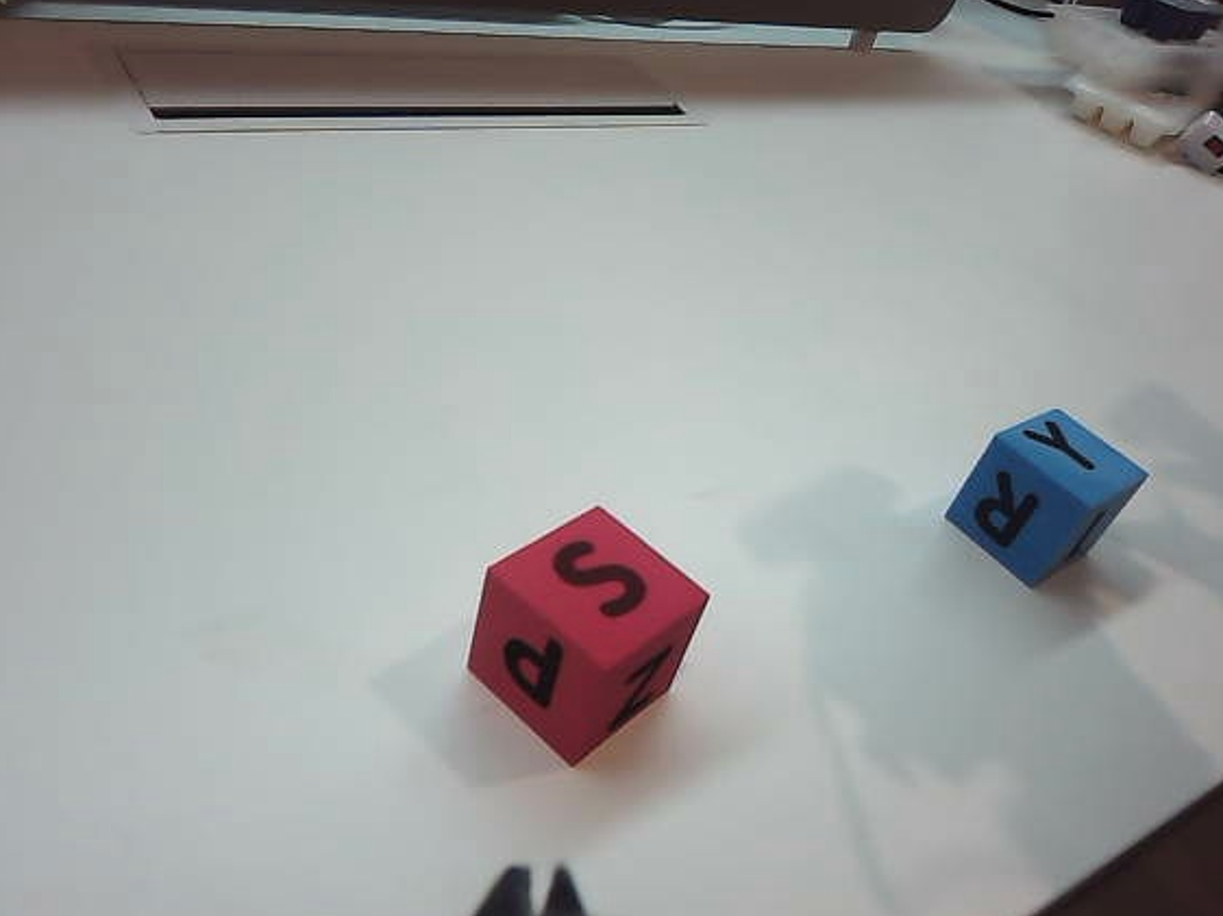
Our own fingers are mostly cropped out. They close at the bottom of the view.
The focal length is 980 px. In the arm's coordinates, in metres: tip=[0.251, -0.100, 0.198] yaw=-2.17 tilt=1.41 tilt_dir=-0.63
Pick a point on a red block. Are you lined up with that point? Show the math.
Red block: at (588, 632)
Where the gripper would land if it went straight down: below the picture
Error right in the picture ≈ 0.017 m
Error up in the picture ≈ 0.162 m
Picture right, in the arm's axes = (cos(yaw), sin(yaw)) = (cos(-2.17), sin(-2.17)) = (-0.564, -0.826)
Picture up, in the arm's axes = (-sin(yaw), cos(yaw)) = (0.826, -0.564)
Move = error right × picture right + error up × picture up = 0.017 × (-0.564, -0.826) + 0.162 × (0.826, -0.564) = (0.124, -0.105) m
New position = tip + move = (0.251, -0.100) + (0.124, -0.105) = (0.375, -0.205) m
Length of the move = √(0.124² + (-0.105)²) = 0.162 m
Lined up (within 0.02 m)? 0.162 ≥ 0.02, so no
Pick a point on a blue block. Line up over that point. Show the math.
Blue block: at (1045, 494)
Where the gripper would land if it went straight down: below the picture
Error right in the picture ≈ 0.211 m
Error up in the picture ≈ 0.291 m
Picture right, in the arm's axes = (cos(yaw), sin(yaw)) = (cos(-2.17), sin(-2.17)) = (-0.564, -0.826)
Picture up, in the arm's axes = (-sin(yaw), cos(yaw)) = (0.826, -0.564)
Move = error right × picture right + error up × picture up = 0.211 × (-0.564, -0.826) + 0.291 × (0.826, -0.564) = (0.121, -0.338) m
New position = tip + move = (0.251, -0.100) + (0.121, -0.338) = (0.372, -0.438) m
Length of the move = √(0.121² + (-0.338)²) = 0.359 m
Already lined up (within 0.02 m)? 0.359 ≥ 0.02, so no
